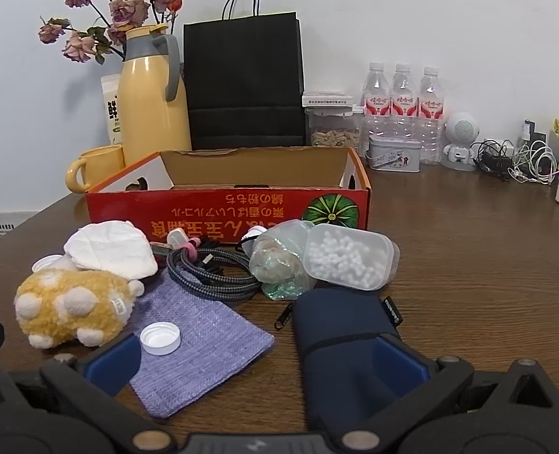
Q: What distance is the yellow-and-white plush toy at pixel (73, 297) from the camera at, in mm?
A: 212 mm
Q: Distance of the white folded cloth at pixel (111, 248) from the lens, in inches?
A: 11 in
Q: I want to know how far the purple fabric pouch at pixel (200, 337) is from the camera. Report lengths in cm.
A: 25 cm
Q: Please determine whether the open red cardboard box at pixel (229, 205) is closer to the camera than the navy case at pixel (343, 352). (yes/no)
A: no
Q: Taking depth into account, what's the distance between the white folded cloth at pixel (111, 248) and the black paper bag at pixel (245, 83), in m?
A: 0.53 m
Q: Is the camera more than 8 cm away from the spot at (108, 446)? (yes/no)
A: no
